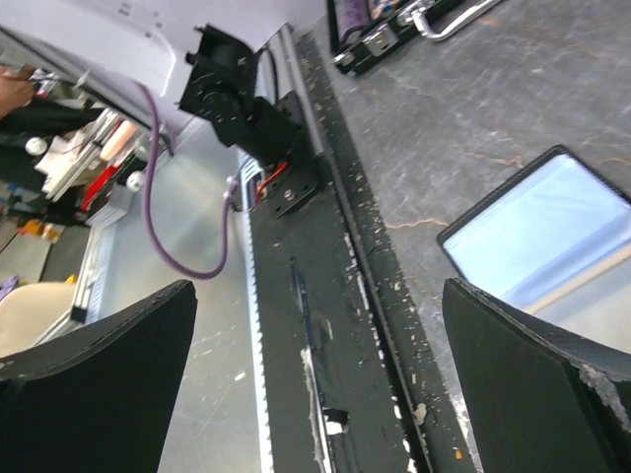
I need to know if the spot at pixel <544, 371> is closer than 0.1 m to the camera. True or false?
True.
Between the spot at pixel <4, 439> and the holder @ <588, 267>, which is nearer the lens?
spot at pixel <4, 439>
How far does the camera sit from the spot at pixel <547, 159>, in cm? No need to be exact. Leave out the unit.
28
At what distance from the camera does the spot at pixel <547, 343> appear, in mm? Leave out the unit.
86
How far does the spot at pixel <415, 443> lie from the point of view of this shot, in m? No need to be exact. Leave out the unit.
0.26
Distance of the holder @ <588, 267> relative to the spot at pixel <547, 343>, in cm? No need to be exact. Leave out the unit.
18
